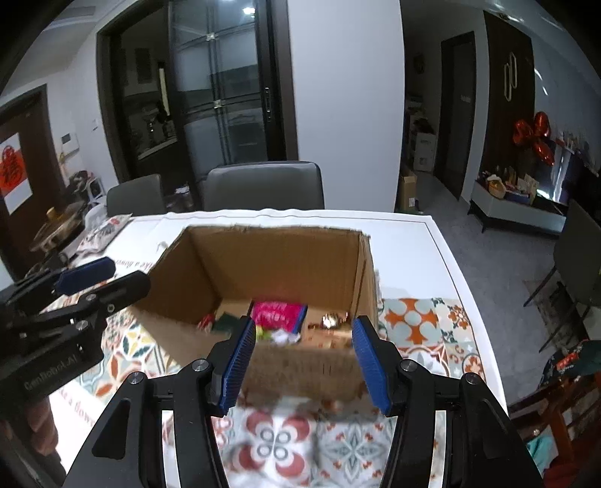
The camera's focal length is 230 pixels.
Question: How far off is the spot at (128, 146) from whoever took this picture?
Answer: 1.38 m

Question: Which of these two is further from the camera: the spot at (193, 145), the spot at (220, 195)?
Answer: the spot at (193, 145)

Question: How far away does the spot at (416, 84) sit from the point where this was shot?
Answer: 2.62 m

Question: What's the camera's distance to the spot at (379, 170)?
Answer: 1.23 m

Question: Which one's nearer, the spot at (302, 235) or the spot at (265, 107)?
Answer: the spot at (302, 235)

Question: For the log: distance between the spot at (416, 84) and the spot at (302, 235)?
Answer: 4.09 m

